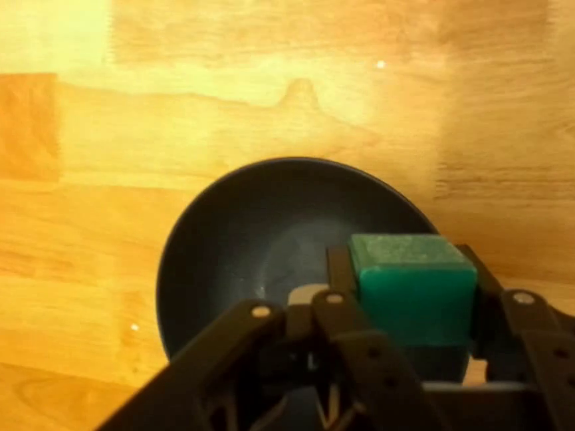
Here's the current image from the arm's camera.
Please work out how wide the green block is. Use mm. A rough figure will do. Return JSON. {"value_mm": 34}
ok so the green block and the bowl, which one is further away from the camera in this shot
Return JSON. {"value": "bowl"}
